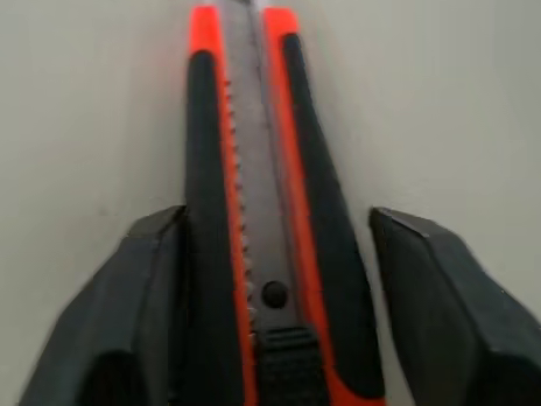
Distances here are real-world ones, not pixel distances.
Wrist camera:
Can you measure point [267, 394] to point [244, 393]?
0.4 centimeters.
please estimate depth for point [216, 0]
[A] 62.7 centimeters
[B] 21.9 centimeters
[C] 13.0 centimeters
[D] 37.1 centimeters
[C] 13.0 centimeters
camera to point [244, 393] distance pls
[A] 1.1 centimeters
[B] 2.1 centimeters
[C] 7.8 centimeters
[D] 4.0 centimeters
[C] 7.8 centimeters
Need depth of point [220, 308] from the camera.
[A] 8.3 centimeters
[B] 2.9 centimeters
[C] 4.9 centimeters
[A] 8.3 centimeters
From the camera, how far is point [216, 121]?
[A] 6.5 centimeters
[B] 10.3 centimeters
[B] 10.3 centimeters
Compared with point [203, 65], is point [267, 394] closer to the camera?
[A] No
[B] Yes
[B] Yes
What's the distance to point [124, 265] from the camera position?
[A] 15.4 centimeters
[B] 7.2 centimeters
[B] 7.2 centimeters
